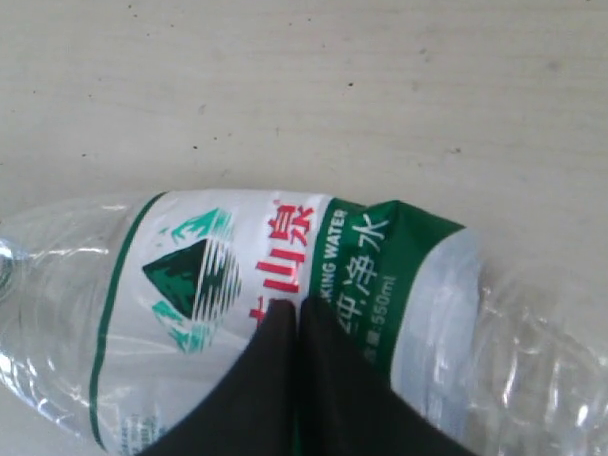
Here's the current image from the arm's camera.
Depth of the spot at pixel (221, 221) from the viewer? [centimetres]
12 centimetres

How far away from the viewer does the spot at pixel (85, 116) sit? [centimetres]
18 centimetres

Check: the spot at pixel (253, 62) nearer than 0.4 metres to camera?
yep

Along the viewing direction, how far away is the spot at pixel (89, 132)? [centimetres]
18 centimetres

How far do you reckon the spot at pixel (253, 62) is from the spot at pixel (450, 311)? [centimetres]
9 centimetres

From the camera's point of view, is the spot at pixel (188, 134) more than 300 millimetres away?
nope

